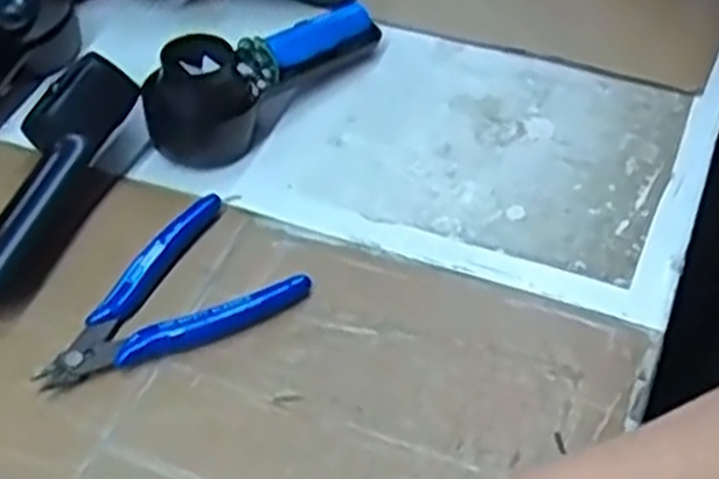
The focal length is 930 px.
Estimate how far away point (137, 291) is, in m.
0.42
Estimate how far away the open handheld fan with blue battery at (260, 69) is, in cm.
51.6
